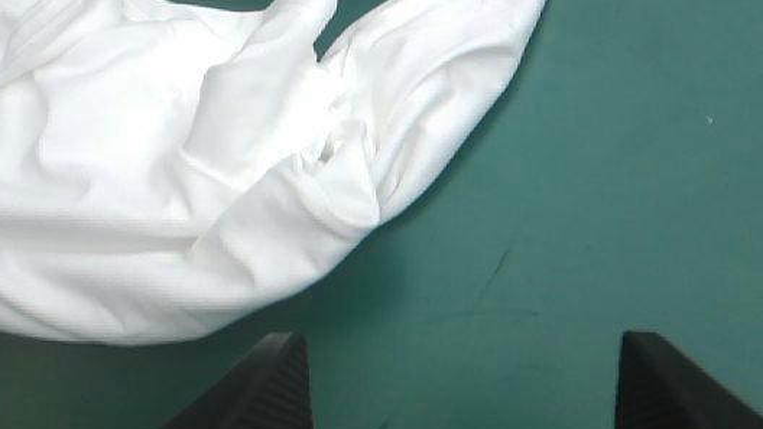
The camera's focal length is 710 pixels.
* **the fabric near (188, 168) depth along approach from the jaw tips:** 160 mm
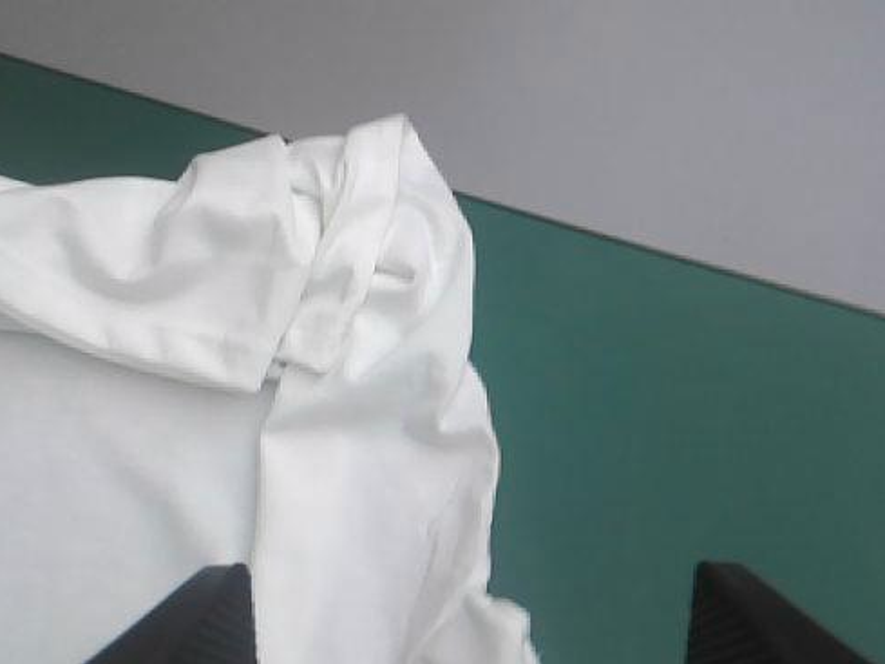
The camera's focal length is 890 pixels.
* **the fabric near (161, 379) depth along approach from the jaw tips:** 230 mm
